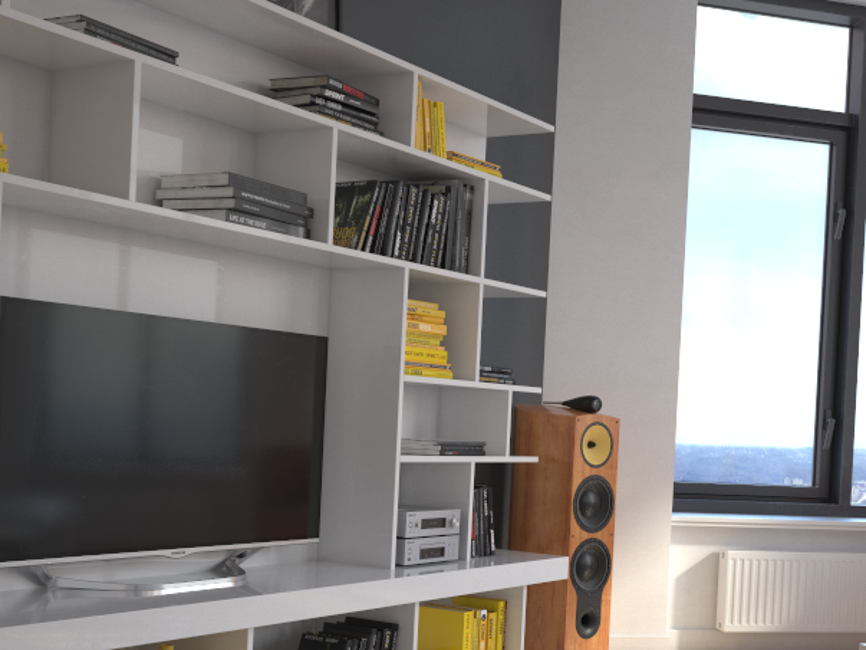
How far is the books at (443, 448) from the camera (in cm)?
434.5
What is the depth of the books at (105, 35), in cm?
308.4
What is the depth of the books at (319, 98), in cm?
380.6
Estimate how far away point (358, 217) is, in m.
3.826
